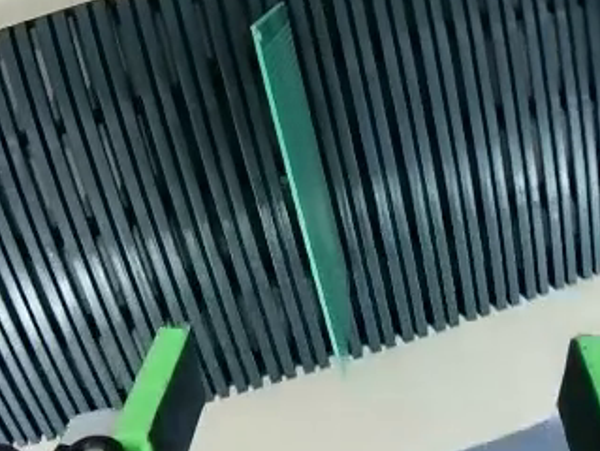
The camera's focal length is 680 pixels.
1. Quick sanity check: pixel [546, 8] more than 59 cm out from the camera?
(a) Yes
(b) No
(b)
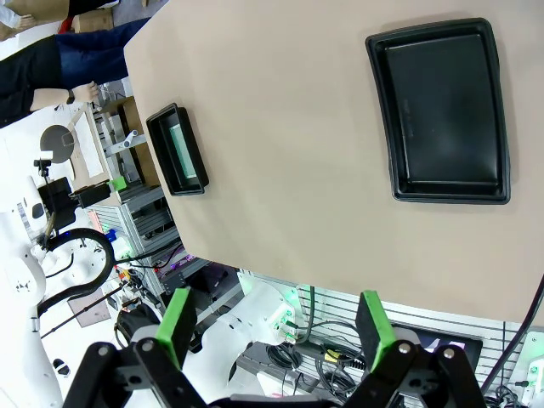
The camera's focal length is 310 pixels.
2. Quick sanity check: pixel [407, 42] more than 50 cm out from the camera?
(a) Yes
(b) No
(b)
